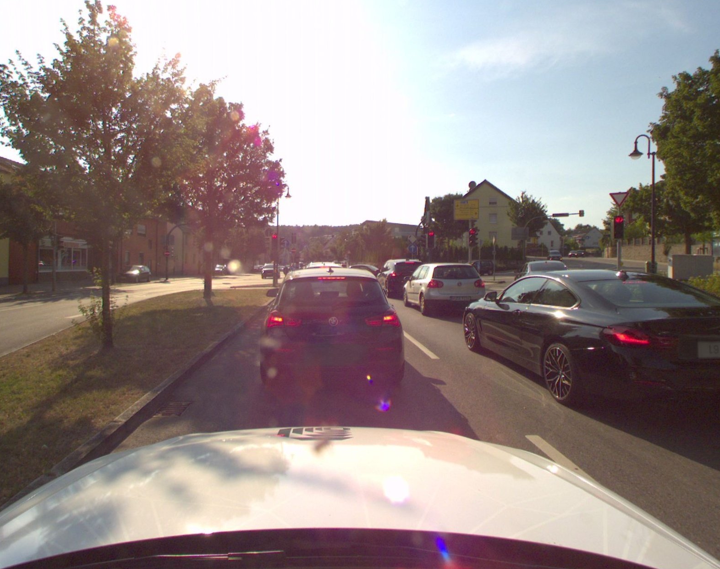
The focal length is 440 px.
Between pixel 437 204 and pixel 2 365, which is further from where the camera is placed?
pixel 437 204

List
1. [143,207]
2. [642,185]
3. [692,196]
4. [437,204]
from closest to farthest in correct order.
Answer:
[143,207], [692,196], [642,185], [437,204]

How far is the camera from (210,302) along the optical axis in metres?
15.5

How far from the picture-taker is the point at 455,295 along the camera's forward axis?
12208 mm

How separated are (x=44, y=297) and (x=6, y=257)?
30.6 ft

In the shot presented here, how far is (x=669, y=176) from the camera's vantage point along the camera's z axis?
14959 mm

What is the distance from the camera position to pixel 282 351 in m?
4.93

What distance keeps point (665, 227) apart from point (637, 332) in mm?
25796

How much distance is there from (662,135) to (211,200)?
50.7 ft

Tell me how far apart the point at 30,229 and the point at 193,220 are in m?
12.4

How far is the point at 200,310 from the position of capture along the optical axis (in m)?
13.0

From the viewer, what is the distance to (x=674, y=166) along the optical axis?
15.1 meters

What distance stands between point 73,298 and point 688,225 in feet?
104

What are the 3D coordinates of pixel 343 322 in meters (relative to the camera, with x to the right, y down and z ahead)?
(-0.22, 0.41, 5.02)

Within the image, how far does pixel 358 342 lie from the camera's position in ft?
16.2

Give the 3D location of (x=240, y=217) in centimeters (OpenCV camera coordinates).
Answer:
(-523, -283, 1846)

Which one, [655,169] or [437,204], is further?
[437,204]

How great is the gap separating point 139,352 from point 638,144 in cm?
2201

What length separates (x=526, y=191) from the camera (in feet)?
200

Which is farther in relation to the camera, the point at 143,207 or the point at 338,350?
the point at 143,207

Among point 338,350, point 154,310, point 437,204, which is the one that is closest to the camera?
point 338,350

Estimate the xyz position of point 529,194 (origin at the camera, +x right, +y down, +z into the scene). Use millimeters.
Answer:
(21579, -11741, 60744)

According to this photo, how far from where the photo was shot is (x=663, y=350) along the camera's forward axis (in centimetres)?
426
